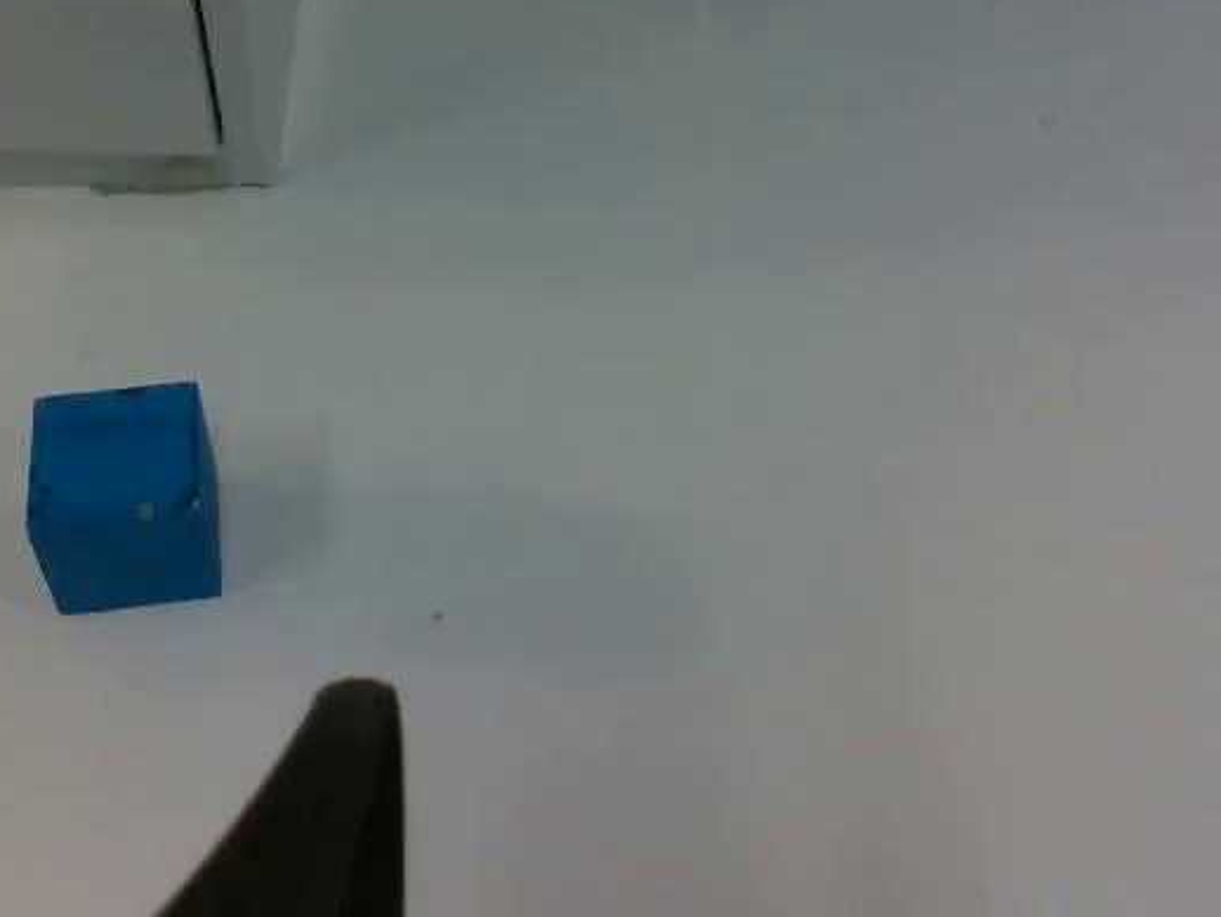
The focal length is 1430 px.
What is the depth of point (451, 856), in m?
0.404
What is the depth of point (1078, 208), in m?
0.569
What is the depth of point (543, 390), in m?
0.510
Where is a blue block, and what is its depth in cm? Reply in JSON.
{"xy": [123, 522], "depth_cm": 41.9}
